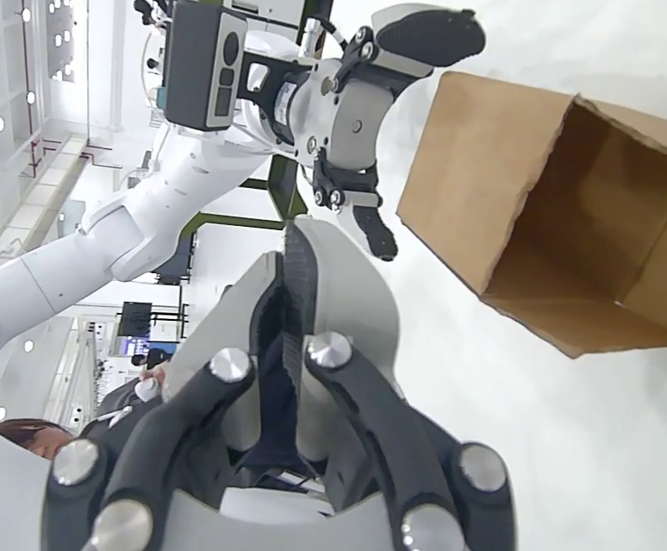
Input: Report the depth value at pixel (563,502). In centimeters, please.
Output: 22.8 cm
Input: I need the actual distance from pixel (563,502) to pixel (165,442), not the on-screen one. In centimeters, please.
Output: 24.0 cm
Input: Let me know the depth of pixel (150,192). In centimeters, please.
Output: 45.3 cm
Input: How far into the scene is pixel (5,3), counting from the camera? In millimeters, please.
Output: 4906 mm
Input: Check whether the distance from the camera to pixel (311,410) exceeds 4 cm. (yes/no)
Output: yes
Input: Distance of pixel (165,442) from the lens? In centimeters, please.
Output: 6.5 cm
